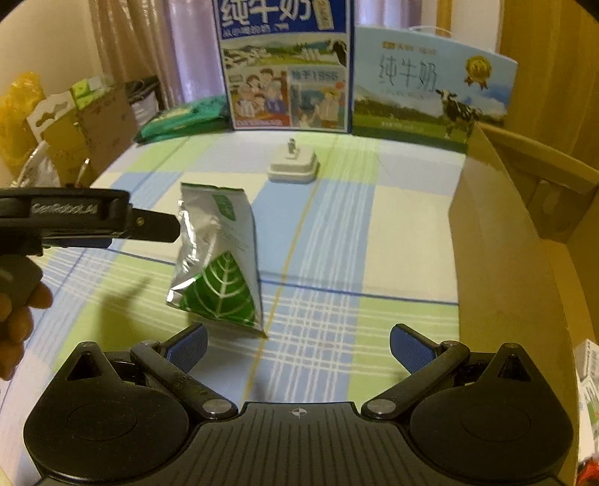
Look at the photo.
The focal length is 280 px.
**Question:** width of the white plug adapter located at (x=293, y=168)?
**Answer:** 6.3 cm

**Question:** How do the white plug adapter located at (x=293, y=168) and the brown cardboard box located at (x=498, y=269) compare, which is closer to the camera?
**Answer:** the brown cardboard box

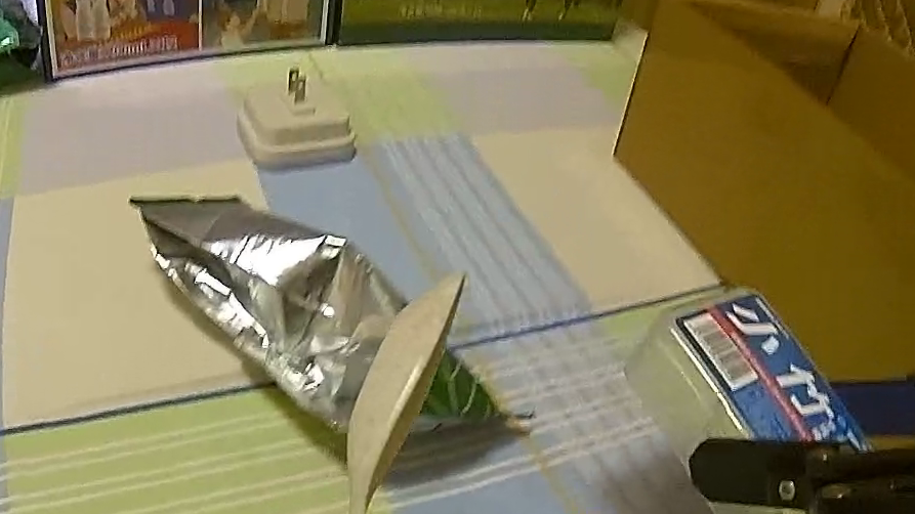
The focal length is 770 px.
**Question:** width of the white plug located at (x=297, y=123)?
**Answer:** 6.8 cm

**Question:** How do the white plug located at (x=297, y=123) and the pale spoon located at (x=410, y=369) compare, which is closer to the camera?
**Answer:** the pale spoon

